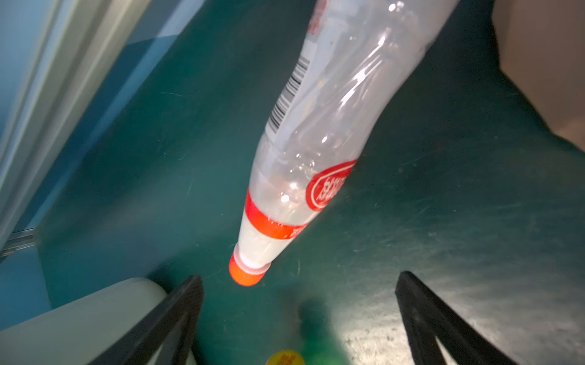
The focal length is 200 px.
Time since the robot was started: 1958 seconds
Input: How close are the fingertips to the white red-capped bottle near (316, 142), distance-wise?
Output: around 6.4 centimetres
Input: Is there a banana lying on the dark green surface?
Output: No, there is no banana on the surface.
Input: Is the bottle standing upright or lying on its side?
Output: The bottle is lying on its side.
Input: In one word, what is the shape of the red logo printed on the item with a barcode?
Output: Oval
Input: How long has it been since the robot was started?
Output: 1958 seconds
